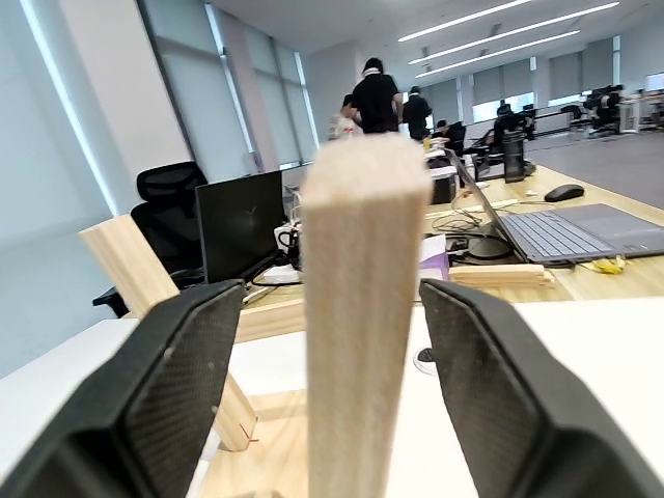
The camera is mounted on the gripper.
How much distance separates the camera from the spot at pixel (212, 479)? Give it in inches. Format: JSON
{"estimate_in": 10.0}
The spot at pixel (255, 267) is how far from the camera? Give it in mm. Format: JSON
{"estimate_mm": 832}
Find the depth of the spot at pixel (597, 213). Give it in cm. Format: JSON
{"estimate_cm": 70.0}
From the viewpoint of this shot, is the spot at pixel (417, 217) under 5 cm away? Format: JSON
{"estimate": false}
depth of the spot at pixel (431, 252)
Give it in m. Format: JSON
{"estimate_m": 0.519}
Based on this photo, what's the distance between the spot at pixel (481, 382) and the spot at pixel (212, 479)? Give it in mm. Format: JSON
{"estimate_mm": 269}
